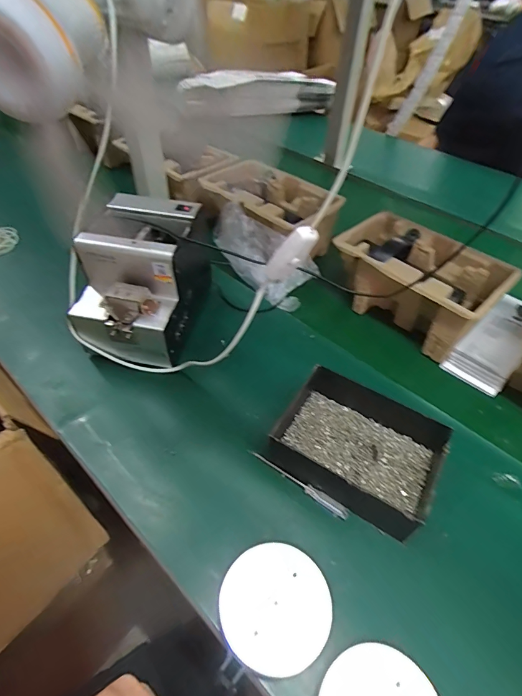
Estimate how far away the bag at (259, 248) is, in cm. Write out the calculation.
Opposite edges: (220, 213), (305, 282)
Actual size across the view ≈ 17.7 cm
Size in pixels = √((305 − 220)² + (282 − 213)²) = 109 px
Focal length ≈ 380 px
Depth = focal length × actual size ÷ size in pixels = 380 × 17.7 ÷ 109 = 61.7 cm
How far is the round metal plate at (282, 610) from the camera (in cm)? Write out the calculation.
Opposite edges: (275, 542), (275, 679)
Actual size across the view ≈ 12.2 cm
Size in pixels = 679 − 542 = 137 px
Depth = focal length × actual size ÷ size in pixels = 380 × 12.2 ÷ 137 = 33.8 cm
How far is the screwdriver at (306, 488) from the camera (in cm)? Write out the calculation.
Opposite edges: (254, 452), (345, 519)
Actual size across the view ≈ 12.3 cm
Size in pixels = √((345 − 254)² + (519 − 452)²) = 113 px
Depth = focal length × actual size ÷ size in pixels = 380 × 12.3 ÷ 113 = 41.4 cm
